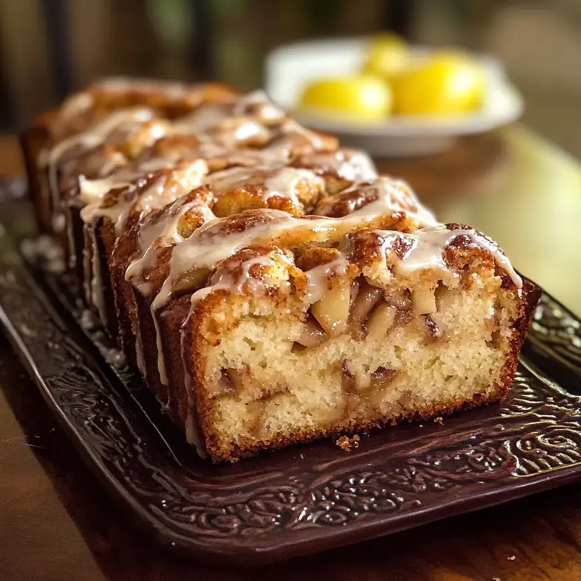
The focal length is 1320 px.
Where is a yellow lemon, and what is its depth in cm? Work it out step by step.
Location: (440, 86)
Edge pixels: (393, 97), (483, 76)
Span in pixels = sqrt((483 - 393)**2 + (97 - 76)**2) = 92 px
Actual span ~ 6.8 cm
Distance from the camera = focal length * actual span / span in pixels = 1320 * 6.8 / 92 = 97.6 cm
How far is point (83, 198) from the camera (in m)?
0.733
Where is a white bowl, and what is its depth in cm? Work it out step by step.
Location: (395, 126)
Edge pixels: (266, 76), (517, 118)
Span in pixels = sqrt((517 - 266)**2 + (118 - 76)**2) = 254 px
Actual span ~ 19.4 cm
Distance from the camera = focal length * actual span / span in pixels = 1320 * 19.4 / 254 = 100.8 cm
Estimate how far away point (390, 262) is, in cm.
64.4
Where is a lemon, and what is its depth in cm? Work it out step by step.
Location: (348, 97)
Edge pixels: (300, 97), (390, 98)
Span in pixels = sqrt((390 - 300)**2 + (98 - 97)**2) = 90 px
Actual span ~ 6.5 cm
Distance from the camera = focal length * actual span / span in pixels = 1320 * 6.5 / 90 = 95.3 cm
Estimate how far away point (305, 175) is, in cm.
71.0
